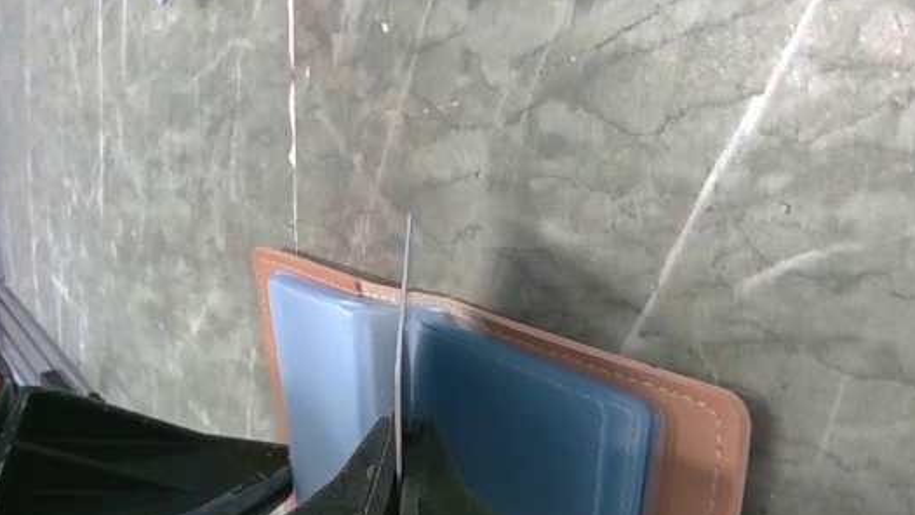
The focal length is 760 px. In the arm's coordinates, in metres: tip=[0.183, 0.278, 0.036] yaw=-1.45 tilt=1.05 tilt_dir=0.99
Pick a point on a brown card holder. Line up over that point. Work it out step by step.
Brown card holder: pixel (696, 479)
Going straight down, the gripper lands at: (472, 417)
Offset right in the image ≈ 0.050 m
Offset up in the image ≈ 0.003 m
Image right, in the arm's axes = (cos(yaw), sin(yaw)) = (cos(-1.45), sin(-1.45)) = (0.121, -0.993)
Image up, in the arm's axes = (-sin(yaw), cos(yaw)) = (0.993, 0.121)
Move = offset right × image right + offset up × image up = 0.050 × (0.121, -0.993) + 0.003 × (0.993, 0.121) = (0.009, -0.049) m
Goal = tip + move = (0.183, 0.278) + (0.009, -0.049) = (0.192, 0.229) m
Length of the move = √(0.009² + (-0.049)²) = 0.050 m
Already lined up (within 0.02 m)? 0.050 ≥ 0.02, so no
